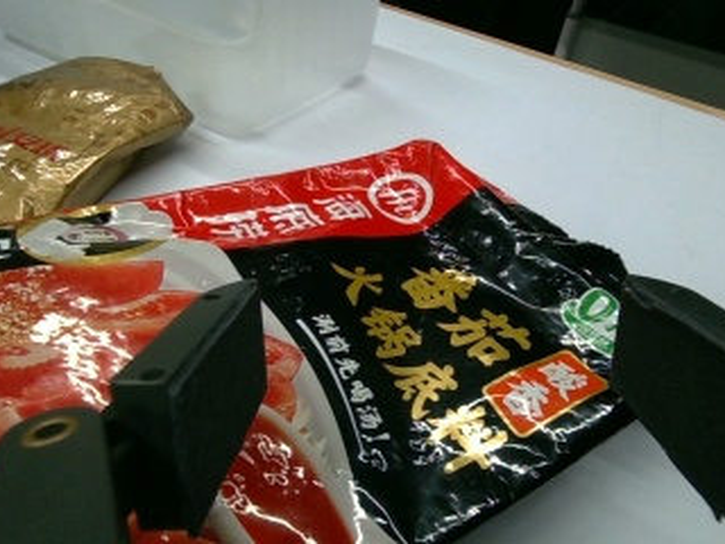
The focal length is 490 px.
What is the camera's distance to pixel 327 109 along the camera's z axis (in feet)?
0.974

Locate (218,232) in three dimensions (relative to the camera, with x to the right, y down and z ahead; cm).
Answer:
(-4.7, -1.3, 16.6)

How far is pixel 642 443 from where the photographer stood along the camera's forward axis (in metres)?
0.152

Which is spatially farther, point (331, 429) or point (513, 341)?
point (513, 341)

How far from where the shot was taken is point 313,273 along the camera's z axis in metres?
0.156

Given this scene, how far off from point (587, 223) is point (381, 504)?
183 millimetres

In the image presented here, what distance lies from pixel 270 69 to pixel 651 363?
0.740 feet

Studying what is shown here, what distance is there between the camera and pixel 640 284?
0.283 ft

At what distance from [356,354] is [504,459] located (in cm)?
4.6

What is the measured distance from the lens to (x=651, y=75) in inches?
57.34

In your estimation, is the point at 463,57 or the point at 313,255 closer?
the point at 313,255

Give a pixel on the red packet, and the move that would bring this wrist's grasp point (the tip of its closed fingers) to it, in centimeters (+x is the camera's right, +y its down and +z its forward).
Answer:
[372,341], offset (-1.4, 1.3, 3.0)

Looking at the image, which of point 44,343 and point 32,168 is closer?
point 44,343

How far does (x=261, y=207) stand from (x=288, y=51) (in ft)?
0.377

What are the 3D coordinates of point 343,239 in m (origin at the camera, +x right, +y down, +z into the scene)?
(-0.006, -0.011, 0.171)

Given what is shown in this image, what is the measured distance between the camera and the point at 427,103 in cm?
31.5

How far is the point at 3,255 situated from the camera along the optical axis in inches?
5.34

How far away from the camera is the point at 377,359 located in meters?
0.137
